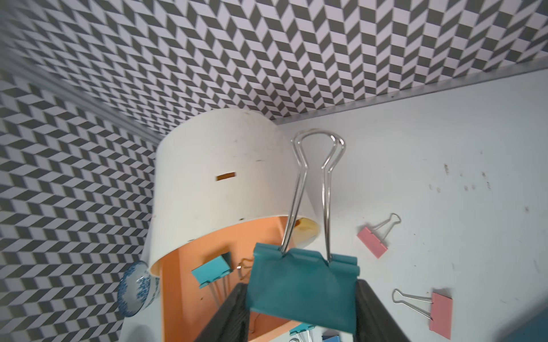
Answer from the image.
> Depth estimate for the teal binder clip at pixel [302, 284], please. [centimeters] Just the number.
7.8
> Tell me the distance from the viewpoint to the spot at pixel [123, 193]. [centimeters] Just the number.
62.1
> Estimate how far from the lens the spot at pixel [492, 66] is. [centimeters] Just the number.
36.6
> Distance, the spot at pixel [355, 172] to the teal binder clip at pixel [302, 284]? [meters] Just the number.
0.359
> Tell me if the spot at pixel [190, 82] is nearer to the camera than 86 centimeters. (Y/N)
Y.
